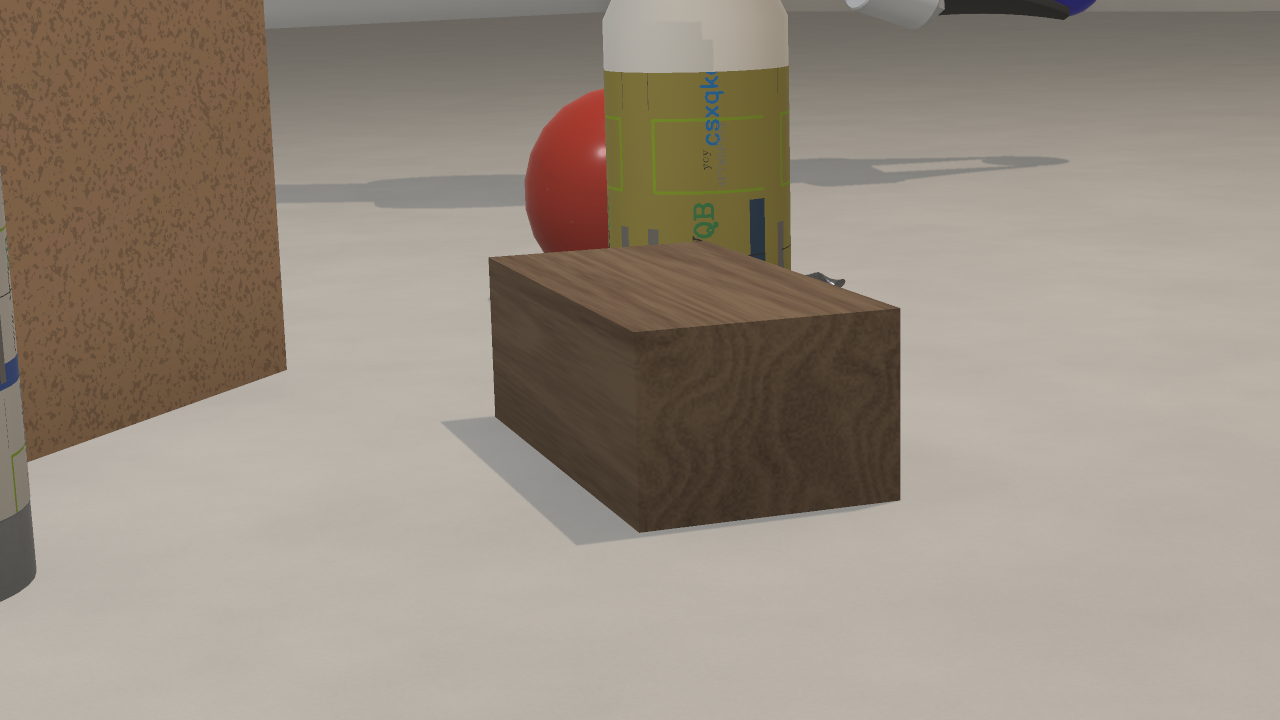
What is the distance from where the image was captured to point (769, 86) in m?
0.542

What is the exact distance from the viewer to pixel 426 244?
2.685ft

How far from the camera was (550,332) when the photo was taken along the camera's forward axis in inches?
17.53

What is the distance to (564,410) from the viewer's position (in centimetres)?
44.0

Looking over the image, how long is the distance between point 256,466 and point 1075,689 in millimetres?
221

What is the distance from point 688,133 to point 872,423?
5.97 inches

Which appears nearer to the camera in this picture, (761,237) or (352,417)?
(352,417)

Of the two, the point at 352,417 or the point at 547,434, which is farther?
the point at 352,417

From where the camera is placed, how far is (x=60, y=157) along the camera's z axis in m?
0.473

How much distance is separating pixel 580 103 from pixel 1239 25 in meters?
2.398

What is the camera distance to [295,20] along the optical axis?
13.259 ft

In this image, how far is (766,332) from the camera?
39.8cm

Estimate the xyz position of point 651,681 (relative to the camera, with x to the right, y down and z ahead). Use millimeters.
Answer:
(2, 52, 314)

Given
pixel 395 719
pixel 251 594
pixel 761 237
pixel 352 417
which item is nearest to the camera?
pixel 395 719

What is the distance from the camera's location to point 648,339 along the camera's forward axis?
38.9 cm

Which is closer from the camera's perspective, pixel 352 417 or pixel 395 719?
pixel 395 719

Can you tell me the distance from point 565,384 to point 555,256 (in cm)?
6.3

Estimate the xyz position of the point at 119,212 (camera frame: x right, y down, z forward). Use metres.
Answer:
(-0.131, -0.037, 0.495)

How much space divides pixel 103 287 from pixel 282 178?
2.014ft

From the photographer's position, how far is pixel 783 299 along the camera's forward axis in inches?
16.56

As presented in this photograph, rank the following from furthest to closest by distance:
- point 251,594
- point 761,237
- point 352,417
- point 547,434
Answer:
1. point 761,237
2. point 352,417
3. point 547,434
4. point 251,594

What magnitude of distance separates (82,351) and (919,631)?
24.3 centimetres

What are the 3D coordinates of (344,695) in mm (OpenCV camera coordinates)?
(-47, 53, 312)
